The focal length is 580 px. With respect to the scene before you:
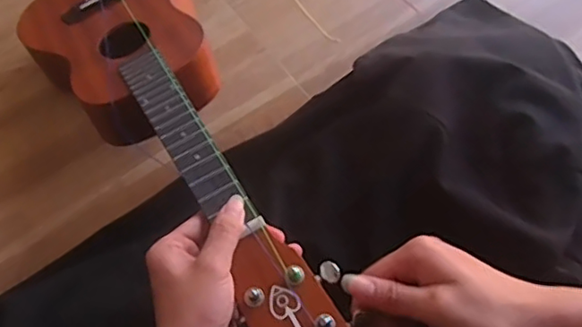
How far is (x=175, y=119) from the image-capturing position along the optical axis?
0.51 m

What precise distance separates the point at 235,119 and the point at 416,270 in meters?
0.38

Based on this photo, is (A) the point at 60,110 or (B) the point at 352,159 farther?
(A) the point at 60,110

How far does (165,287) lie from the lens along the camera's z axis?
1.293 ft

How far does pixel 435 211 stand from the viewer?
472 mm

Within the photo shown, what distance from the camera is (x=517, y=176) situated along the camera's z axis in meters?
0.49

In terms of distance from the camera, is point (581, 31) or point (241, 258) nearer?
point (241, 258)

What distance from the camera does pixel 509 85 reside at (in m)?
0.52

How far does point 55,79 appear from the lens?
685 millimetres

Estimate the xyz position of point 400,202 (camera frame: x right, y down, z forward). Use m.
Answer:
(0.086, 0.031, 0.481)

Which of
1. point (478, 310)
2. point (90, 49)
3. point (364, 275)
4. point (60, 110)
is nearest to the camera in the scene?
point (478, 310)

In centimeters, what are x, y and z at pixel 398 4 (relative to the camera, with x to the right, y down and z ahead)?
(14.2, -21.3, 81.7)

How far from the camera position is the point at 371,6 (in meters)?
0.81

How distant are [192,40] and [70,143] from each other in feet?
0.72

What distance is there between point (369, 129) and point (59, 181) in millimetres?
371

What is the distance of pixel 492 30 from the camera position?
25.41 inches

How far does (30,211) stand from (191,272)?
34.3 cm

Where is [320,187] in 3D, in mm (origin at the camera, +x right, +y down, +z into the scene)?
(25, 21, 512)

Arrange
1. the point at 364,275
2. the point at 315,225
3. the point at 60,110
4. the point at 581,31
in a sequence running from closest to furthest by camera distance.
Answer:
1. the point at 364,275
2. the point at 315,225
3. the point at 60,110
4. the point at 581,31

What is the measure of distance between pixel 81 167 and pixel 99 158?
0.02 metres

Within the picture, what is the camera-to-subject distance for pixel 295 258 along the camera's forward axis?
1.380 ft

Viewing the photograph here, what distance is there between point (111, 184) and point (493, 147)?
1.349 feet
